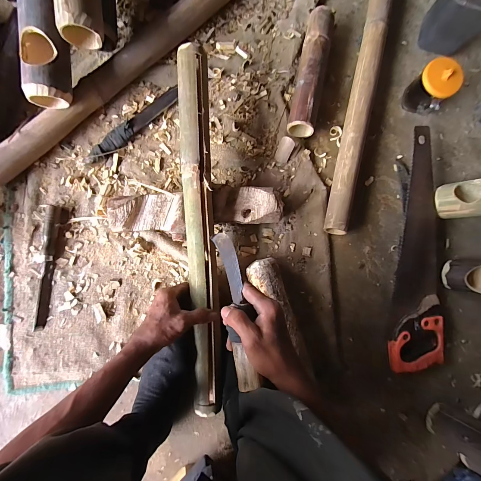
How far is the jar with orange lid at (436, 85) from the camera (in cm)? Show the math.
Edge pixels: (408, 111), (457, 62)
Actual size across the line of sight ≈ 15.0 cm
Size in pixels = √((457 − 408)² + (111 − 62)²) = 69 px
Focal length ≈ 260 px
Distance = focal length × actual size / size in pixels = 260 × 15.0 / 69 = 56.5 cm
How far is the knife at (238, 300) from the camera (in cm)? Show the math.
Edge pixels: (227, 234), (253, 390)
Actual size across the line of sight ≈ 23.6 cm
Size in pixels = √((253 − 227)² + (390 − 234)²) = 158 px
Distance = focal length × actual size / size in pixels = 260 × 23.6 / 158 = 38.8 cm
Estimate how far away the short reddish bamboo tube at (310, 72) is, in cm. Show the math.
Edge pixels: (325, 5), (298, 137)
Actual size across the line of sight ≈ 29.2 cm
Size in pixels = √((325 − 298)² + (137 − 5)²) = 135 px
Distance = focal length × actual size / size in pixels = 260 × 29.2 / 135 = 56.2 cm
